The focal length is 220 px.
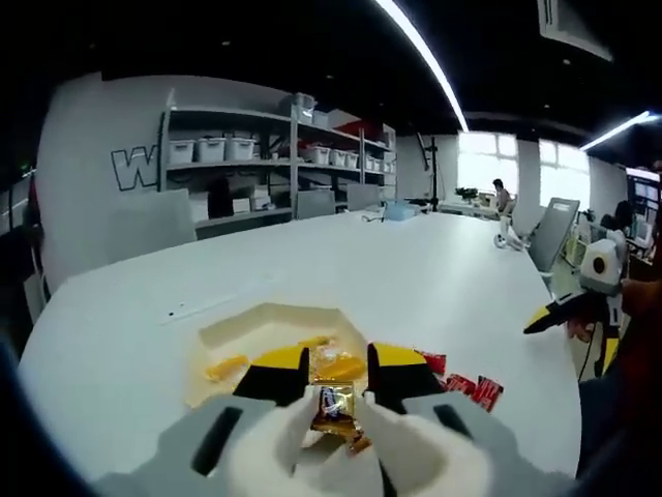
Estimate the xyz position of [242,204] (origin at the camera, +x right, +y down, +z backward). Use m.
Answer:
(-1.067, -0.516, -2.324)

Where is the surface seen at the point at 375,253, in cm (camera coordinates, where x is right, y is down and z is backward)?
(12.2, 1.2, -64.4)

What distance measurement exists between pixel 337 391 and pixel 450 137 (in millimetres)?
6072

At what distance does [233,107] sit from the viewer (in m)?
2.196

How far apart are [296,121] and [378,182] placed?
8.242ft

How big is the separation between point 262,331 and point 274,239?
0.597 meters

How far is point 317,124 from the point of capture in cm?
266.9

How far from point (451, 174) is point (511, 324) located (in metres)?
5.559

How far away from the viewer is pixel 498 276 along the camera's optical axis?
1.417ft

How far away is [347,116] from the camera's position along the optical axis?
380.8 cm

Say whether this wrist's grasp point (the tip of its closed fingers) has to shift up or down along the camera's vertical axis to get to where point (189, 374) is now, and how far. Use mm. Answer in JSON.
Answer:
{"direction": "down", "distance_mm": 77}

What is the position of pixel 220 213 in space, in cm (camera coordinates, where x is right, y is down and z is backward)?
(-126.4, -39.1, -215.9)

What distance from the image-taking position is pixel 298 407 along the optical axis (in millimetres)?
60

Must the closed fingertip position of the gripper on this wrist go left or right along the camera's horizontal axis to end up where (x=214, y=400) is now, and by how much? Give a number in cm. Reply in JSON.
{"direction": "left", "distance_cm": 3.9}

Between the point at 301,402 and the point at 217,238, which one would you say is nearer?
the point at 301,402

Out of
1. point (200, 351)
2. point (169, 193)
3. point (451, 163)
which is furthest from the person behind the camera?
point (451, 163)

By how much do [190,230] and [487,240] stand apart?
1343 millimetres

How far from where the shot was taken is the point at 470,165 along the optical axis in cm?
436.2

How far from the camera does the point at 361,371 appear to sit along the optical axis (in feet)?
0.639

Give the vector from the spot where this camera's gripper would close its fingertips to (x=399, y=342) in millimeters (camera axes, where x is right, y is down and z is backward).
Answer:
(89, 73, -139)

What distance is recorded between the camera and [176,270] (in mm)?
504

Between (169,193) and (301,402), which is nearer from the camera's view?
(301,402)

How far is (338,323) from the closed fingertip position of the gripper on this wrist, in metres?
0.154

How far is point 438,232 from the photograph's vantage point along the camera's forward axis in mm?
931

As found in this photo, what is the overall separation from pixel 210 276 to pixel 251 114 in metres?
2.092

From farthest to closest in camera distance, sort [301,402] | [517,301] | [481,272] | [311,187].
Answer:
[311,187] → [481,272] → [517,301] → [301,402]

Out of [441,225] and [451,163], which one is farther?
[451,163]
